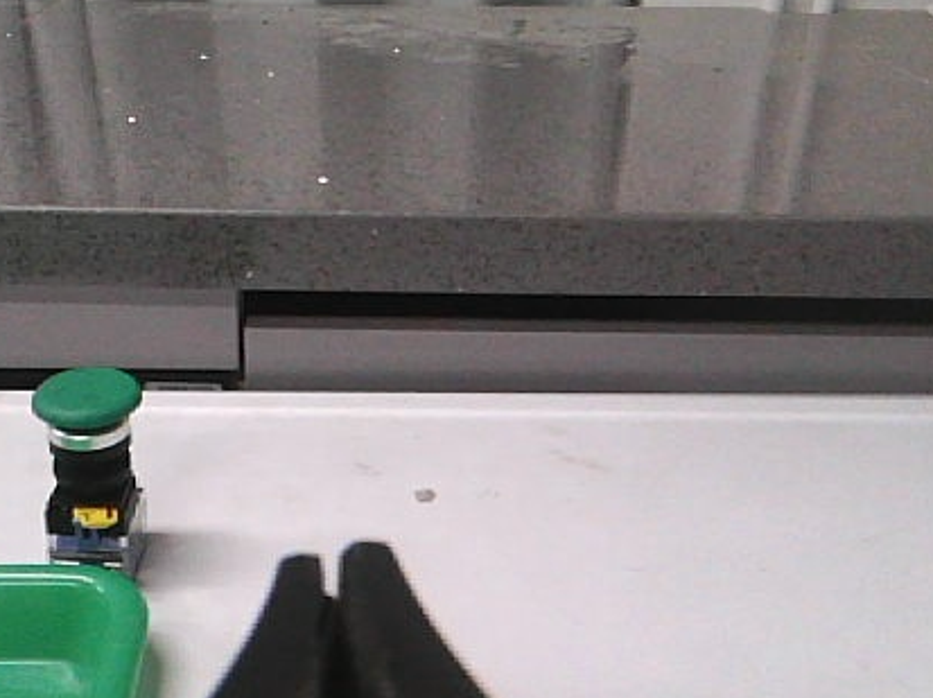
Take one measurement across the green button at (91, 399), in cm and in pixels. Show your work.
Actual size ≈ 3.7 cm
Endpoints: (32, 399), (138, 399)
Apparent size = 138 - 32 = 106 px
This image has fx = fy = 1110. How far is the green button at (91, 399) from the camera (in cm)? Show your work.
Depth = focal length · actual size / apparent size = 1110 · 3.7 / 106 = 38.7 cm
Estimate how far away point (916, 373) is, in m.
0.57
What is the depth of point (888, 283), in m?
0.53
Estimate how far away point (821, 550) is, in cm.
44.7
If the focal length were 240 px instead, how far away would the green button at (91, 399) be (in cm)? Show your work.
Depth = focal length · actual size / apparent size = 240 · 3.7 / 106 = 8.4 cm
